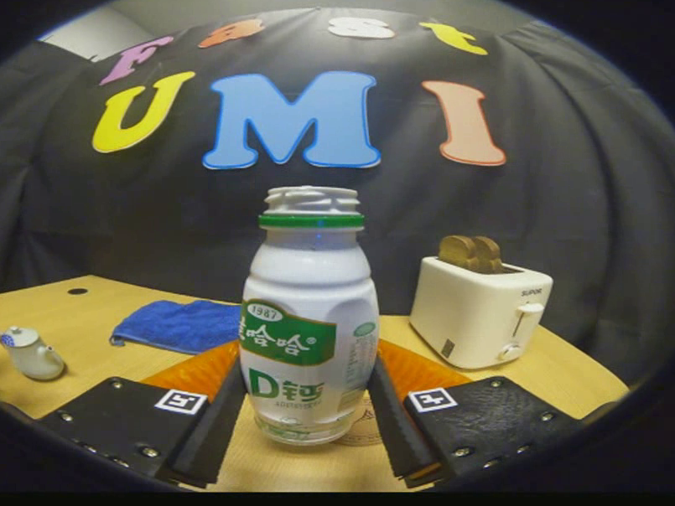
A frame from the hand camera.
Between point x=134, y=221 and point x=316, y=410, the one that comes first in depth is point x=316, y=410.
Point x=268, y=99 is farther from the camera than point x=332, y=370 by 31.5 centimeters.
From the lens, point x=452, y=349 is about 29.4 centimeters away.
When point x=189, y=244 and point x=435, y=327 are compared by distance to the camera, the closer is point x=435, y=327.
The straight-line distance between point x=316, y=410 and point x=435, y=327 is 30.7 centimeters.
